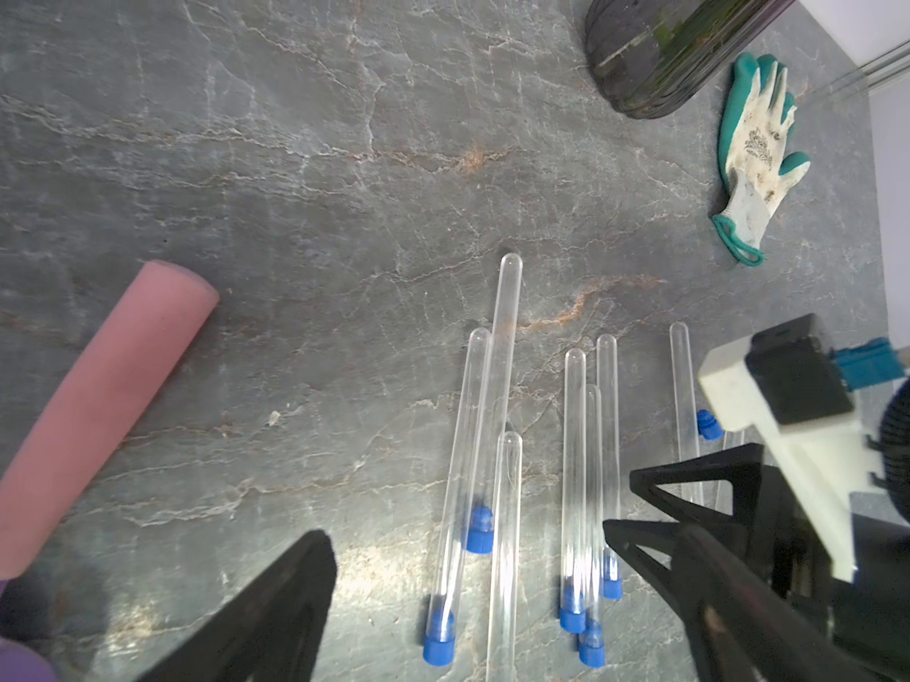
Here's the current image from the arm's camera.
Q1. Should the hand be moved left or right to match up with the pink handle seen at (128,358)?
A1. Left.

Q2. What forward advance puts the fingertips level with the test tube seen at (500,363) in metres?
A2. 0.136 m.

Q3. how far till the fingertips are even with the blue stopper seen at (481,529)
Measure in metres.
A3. 0.078 m.

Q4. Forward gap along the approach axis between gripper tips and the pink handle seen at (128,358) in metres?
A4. 0.055 m.

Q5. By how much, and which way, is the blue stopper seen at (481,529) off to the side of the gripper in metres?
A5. Left 0.007 m.

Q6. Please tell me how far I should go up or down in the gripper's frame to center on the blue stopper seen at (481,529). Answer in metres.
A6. Down 0.092 m.

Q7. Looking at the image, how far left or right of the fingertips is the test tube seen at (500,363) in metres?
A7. Right 0.003 m.

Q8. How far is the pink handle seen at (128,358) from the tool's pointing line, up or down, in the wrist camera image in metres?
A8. Up 0.020 m.

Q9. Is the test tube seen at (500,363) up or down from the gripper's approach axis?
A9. Down.

